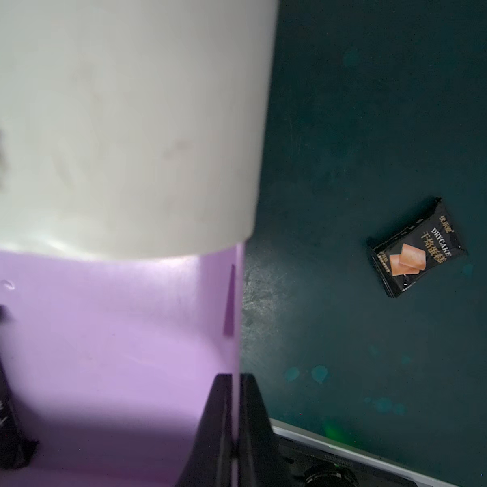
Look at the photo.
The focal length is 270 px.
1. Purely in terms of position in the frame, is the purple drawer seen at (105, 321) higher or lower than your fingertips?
higher
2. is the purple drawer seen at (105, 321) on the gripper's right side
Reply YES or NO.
NO
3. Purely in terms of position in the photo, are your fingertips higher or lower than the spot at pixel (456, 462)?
higher
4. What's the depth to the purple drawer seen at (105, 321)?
13.6 cm
